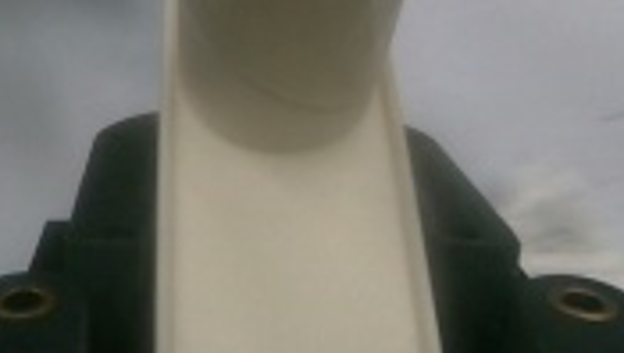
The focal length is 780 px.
**Question:** Distance to the spot at pixel (465, 101) exceeds distance to the spot at pixel (183, 340) by how much? Measure in mm. A rough figure will do.
**Answer:** 179 millimetres

**Question:** dist the spot at pixel (183, 340) to the spot at pixel (162, 187)? Measure in mm. A rough figure will do.
**Answer:** 18 millimetres

**Question:** Quick one: depth of the spot at pixel (108, 108)? Measure in mm. A rough figure will do.
**Answer:** 235 millimetres

**Question:** If I'm looking through this camera, how far away is the spot at pixel (561, 233)? Measure in mm. A rough figure will do.
**Answer:** 225 millimetres

**Question:** Distance, the spot at pixel (465, 101) to the spot at pixel (108, 108)? Measure in mm. A rough figure will do.
**Answer:** 112 millimetres

**Question:** Depth estimate for the spot at pixel (51, 301), please. Measure in mm. A rough figure will do.
**Answer:** 70 millimetres

